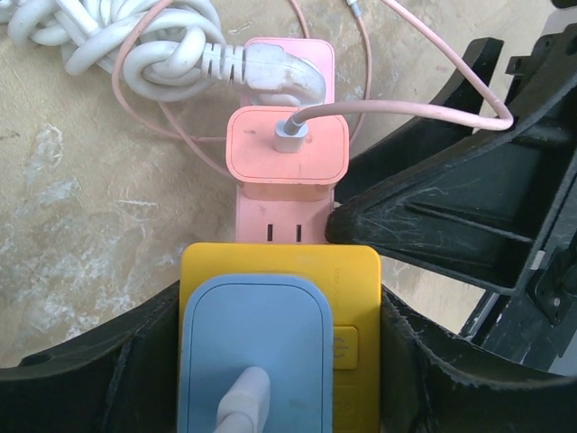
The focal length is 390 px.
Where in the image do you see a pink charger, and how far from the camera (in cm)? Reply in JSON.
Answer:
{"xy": [313, 161], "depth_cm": 13.3}

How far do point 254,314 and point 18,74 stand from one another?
184 mm

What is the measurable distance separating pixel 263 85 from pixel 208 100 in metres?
0.096

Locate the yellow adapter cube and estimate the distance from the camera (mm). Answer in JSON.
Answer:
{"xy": [278, 260], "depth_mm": 113}

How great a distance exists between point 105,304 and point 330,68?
174 mm

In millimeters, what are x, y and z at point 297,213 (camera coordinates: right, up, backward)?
(4, 1, -154)

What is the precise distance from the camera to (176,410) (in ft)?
0.352

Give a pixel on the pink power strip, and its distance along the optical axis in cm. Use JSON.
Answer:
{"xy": [282, 230], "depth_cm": 15.1}

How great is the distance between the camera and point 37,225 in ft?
0.665

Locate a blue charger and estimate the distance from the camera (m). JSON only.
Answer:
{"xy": [255, 352], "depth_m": 0.097}

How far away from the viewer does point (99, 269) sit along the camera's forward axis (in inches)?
8.53

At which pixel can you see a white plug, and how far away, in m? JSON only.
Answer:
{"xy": [278, 68], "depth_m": 0.151}

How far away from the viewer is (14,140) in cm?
19.6

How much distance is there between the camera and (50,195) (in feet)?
0.671

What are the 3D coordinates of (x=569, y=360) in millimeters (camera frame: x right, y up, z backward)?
(330, -169, -434)

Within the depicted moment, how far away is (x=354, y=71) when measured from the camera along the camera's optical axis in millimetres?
280

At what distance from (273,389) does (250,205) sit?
0.241ft

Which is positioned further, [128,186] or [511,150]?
[128,186]

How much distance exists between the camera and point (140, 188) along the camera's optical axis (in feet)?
0.732

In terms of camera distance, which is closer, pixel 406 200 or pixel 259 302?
pixel 259 302

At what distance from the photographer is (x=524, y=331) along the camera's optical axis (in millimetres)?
397

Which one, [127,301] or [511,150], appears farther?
[127,301]
